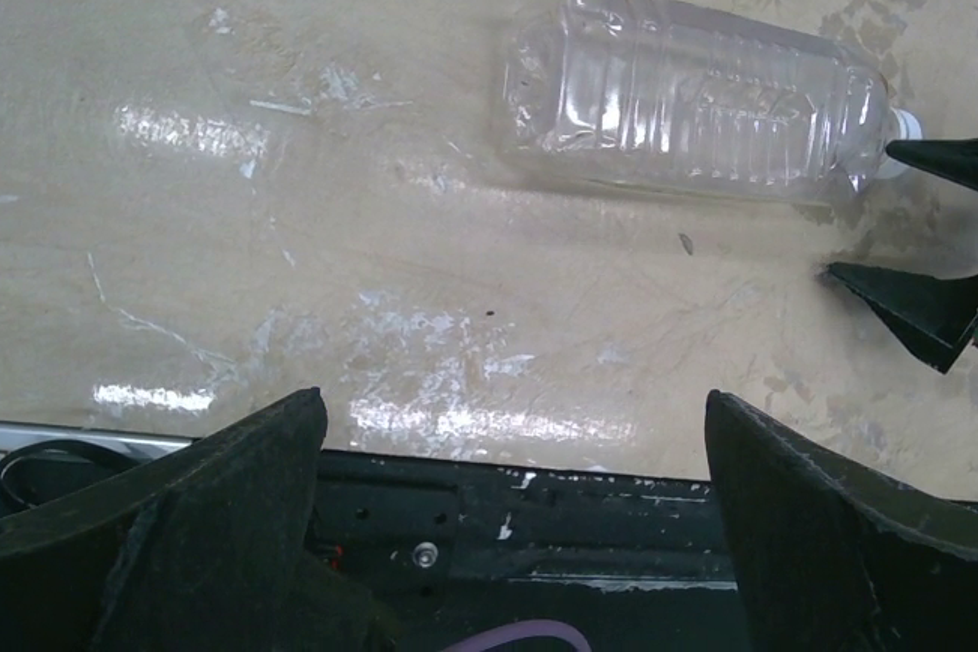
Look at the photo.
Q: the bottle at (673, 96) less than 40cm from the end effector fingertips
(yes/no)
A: yes
